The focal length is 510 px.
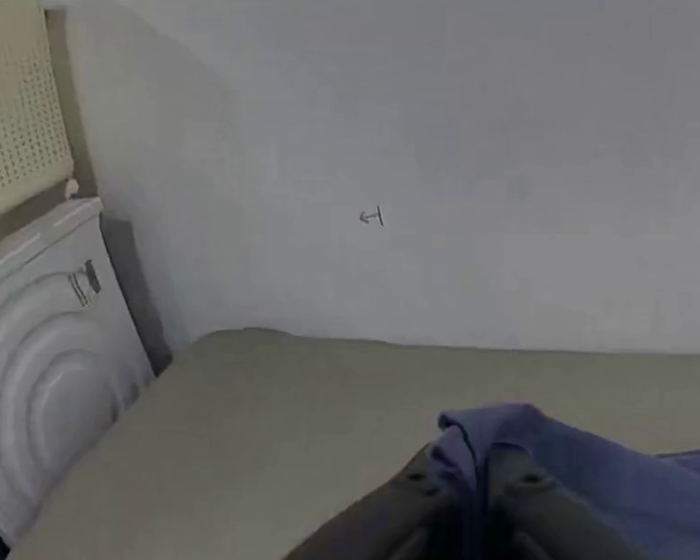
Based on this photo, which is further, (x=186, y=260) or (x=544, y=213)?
(x=186, y=260)

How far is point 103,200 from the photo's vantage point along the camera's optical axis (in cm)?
118.7

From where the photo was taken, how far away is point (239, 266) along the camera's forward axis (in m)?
1.13

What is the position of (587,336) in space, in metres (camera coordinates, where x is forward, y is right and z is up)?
(0.934, 0.462, -0.120)

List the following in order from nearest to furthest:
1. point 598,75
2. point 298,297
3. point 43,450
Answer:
point 598,75
point 43,450
point 298,297

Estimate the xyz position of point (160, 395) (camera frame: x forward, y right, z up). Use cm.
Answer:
(99.5, -38.7, -23.2)

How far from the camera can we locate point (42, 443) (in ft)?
2.88

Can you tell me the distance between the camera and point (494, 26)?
28.63 inches

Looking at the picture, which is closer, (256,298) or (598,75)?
(598,75)

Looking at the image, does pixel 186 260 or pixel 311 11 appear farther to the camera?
pixel 186 260

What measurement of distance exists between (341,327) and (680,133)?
30.55 inches

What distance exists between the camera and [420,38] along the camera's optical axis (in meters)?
0.78

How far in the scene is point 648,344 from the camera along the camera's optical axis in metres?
0.90

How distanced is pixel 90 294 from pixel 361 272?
0.58 m

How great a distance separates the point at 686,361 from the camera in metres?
0.82

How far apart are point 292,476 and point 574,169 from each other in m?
0.68

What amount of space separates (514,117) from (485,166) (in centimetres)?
10.2

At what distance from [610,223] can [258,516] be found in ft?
2.47

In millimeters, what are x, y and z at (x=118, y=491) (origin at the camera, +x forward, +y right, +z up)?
(776, -398, -348)

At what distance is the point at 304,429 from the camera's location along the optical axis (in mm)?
868

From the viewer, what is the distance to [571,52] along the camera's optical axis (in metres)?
0.70

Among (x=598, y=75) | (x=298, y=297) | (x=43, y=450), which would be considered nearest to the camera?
(x=598, y=75)

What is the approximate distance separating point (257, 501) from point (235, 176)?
24.18 inches
